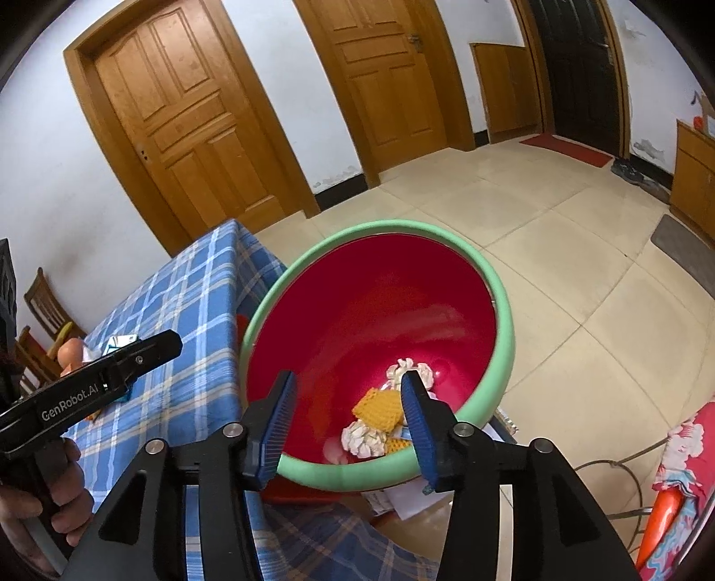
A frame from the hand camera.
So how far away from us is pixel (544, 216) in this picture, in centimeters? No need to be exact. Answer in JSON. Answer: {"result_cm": 99}
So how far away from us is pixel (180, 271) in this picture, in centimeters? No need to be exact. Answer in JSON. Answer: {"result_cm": 38}
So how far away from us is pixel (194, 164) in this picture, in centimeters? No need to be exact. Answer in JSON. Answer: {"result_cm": 136}
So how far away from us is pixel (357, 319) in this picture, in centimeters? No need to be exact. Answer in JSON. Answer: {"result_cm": 36}
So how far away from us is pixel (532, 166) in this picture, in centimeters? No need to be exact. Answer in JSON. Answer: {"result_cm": 134}
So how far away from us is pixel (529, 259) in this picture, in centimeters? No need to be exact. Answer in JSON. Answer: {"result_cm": 87}
